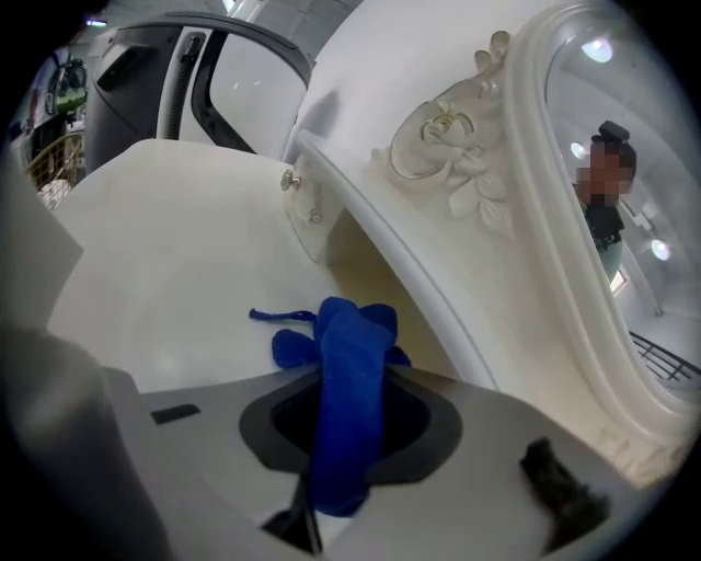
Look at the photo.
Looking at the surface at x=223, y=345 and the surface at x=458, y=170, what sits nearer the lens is the surface at x=223, y=345.
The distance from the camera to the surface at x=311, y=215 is 15.4 cm.
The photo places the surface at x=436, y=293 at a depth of 6.7 cm.
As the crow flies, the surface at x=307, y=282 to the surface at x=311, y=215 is 6.6 cm.
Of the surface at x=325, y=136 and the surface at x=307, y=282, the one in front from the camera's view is the surface at x=307, y=282.
